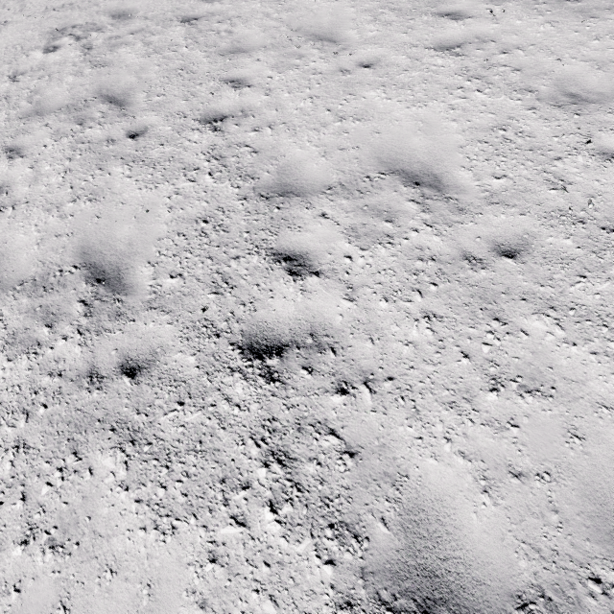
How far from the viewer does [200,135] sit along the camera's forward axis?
490 centimetres

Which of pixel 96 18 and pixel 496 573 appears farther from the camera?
pixel 96 18

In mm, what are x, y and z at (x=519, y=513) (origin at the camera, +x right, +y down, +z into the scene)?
(1557, 1515, 2250)

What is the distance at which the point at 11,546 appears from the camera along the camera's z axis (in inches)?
99.3

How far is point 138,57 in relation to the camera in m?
6.48

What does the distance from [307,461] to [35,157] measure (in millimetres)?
6613

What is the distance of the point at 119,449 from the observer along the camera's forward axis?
2779 mm

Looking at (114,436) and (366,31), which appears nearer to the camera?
(114,436)

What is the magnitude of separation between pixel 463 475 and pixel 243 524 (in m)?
1.77

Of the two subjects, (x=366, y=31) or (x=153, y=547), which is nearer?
(x=153, y=547)

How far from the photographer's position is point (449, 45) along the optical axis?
16.9ft

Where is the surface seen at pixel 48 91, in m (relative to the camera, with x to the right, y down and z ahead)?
(-5.34, -4.45, 6.34)

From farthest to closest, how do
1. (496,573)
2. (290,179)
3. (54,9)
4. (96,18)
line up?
(54,9) → (96,18) → (290,179) → (496,573)

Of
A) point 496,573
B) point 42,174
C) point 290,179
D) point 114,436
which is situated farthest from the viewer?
point 42,174

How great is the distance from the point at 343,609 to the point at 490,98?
6.06 meters

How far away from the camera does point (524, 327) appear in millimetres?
2879

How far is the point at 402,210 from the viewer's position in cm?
370

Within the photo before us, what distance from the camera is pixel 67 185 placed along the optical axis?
4.73 m

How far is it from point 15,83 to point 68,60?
1238 mm

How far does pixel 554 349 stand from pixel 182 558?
3553 mm

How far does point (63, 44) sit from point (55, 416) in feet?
30.6

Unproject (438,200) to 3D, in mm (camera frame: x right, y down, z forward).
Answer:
(1590, -1278, 3701)

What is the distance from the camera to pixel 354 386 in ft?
9.23
